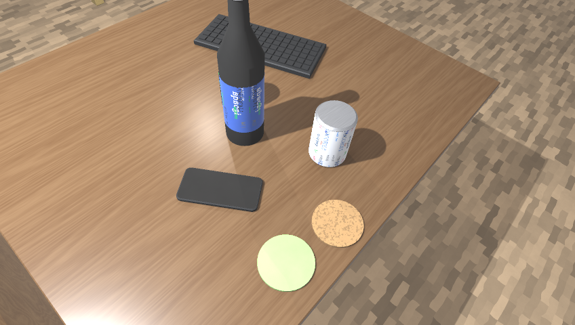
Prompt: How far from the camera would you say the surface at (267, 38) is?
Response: 873 millimeters

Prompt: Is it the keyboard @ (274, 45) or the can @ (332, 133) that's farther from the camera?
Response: The keyboard

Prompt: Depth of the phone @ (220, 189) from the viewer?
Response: 618 millimeters

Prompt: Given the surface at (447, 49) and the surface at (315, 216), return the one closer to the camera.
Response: The surface at (315, 216)

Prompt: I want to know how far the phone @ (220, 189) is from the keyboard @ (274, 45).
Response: 420 millimeters

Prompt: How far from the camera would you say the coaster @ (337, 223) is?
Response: 598 millimeters

